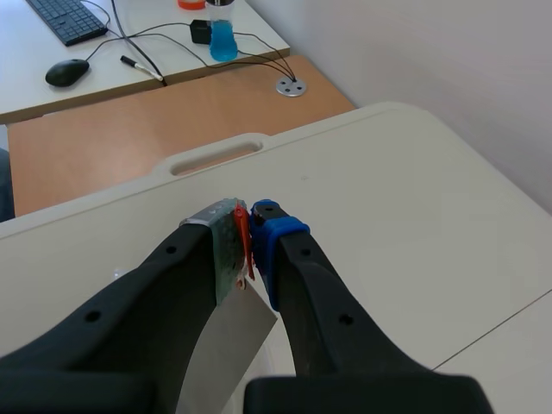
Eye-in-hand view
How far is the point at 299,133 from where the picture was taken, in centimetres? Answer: I'd say 38.7 centimetres.
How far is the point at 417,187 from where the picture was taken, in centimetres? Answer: I'd say 35.2 centimetres.
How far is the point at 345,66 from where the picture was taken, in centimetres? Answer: I'd say 76.0 centimetres.
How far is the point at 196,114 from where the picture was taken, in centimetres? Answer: I'd say 72.9 centimetres.
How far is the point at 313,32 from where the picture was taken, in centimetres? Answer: I'd say 81.6 centimetres.
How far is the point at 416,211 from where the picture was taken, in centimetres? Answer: I'd say 33.3 centimetres.
